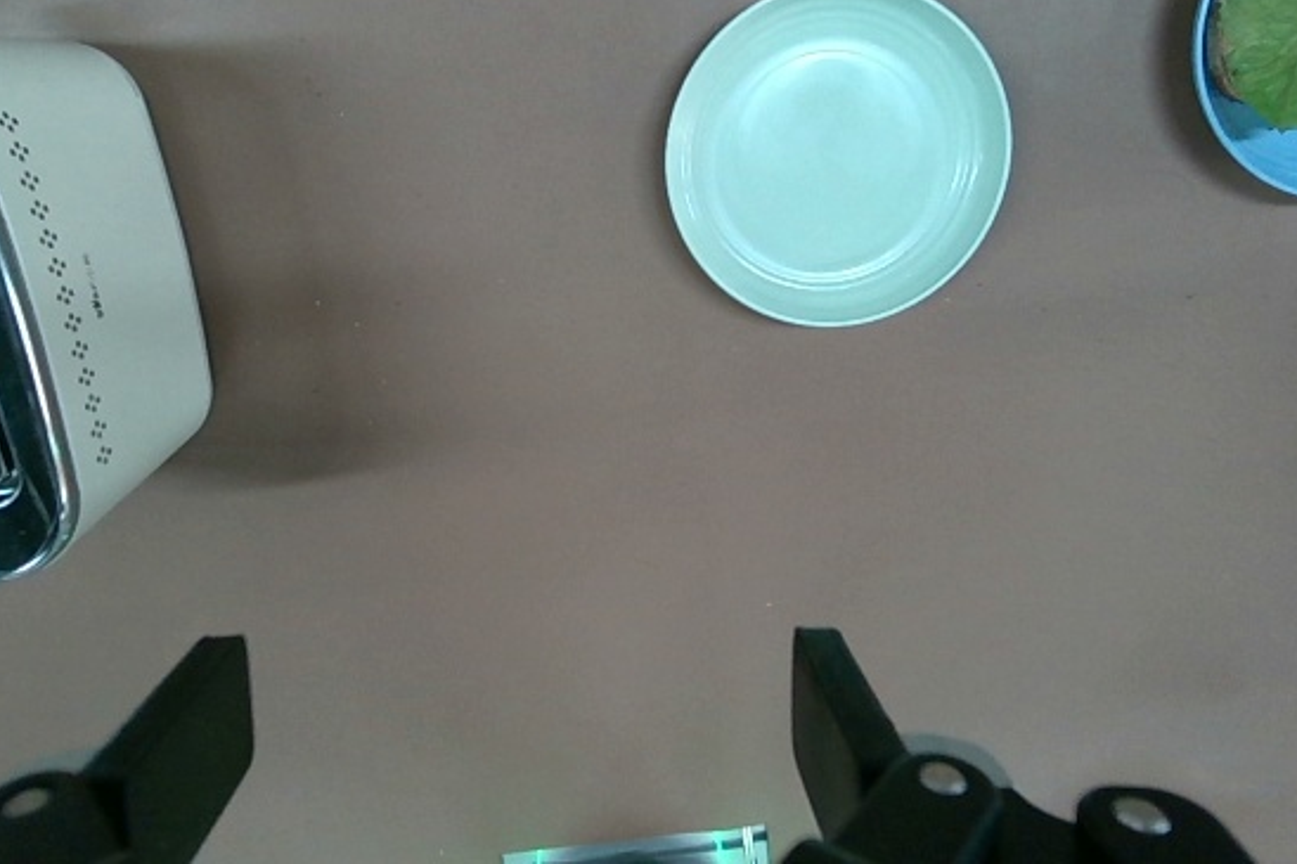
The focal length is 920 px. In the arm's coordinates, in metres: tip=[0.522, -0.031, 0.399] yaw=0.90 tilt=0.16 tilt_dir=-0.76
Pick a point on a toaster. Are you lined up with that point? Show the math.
Toaster: at (5, 282)
Where the gripper would land: (577, 241)
Error right in the picture ≈ -0.236 m
Error up in the picture ≈ 0.019 m, ignoring height (the point only appears below the landing spot because of the viewpoint)
Picture right, in the arm's axes = (cos(yaw), sin(yaw)) = (cos(0.90), sin(0.90)) = (0.622, 0.783)
Picture up, in the arm's axes = (-sin(yaw), cos(yaw)) = (-0.783, 0.622)
Move = error right · picture right + error up · picture up = -0.236 · (0.622, 0.783) + 0.019 · (-0.783, 0.622) = (-0.162, -0.173) m
Goal = tip + move = (0.522, -0.031) + (-0.162, -0.173) = (0.360, -0.204) m
Length of the move = √((-0.162)² + (-0.173)²) = 0.237 m
Lined up (within 0.02 m)? 0.237 ≥ 0.02, so no
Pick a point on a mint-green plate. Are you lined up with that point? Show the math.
Mint-green plate: at (839, 136)
Where the gripper would land: (577, 241)
Error right in the picture ≈ 0.156 m
Error up in the picture ≈ 0.061 m
Picture right, in the arm's axes = (cos(yaw), sin(yaw)) = (cos(0.90), sin(0.90)) = (0.622, 0.783)
Picture up, in the arm's axes = (-sin(yaw), cos(yaw)) = (-0.783, 0.622)
Move = error right · picture right + error up · picture up = 0.156 · (0.622, 0.783) + 0.061 · (-0.783, 0.622) = (0.049, 0.160) m
Goal = tip + move = (0.522, -0.031) + (0.049, 0.160) = (0.571, 0.129) m
Length of the move = √(0.049² + 0.160²) = 0.167 m
Lined up (within 0.02 m)? 0.167 ≥ 0.02, so no
